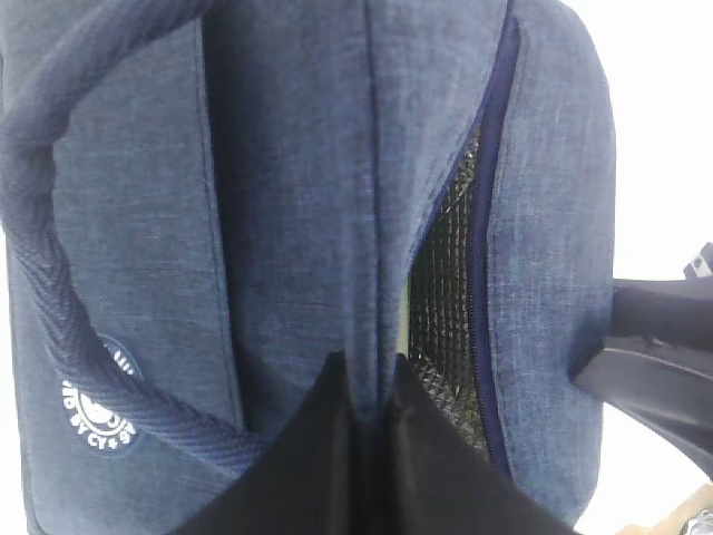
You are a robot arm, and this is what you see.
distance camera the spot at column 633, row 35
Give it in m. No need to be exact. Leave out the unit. 0.53
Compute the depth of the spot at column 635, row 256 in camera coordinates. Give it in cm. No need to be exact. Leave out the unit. 56
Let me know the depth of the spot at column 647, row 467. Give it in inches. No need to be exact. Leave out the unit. 24
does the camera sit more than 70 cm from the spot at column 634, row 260 No.
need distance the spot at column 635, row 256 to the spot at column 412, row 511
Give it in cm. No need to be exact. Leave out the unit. 57
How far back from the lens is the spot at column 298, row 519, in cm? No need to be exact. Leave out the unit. 6
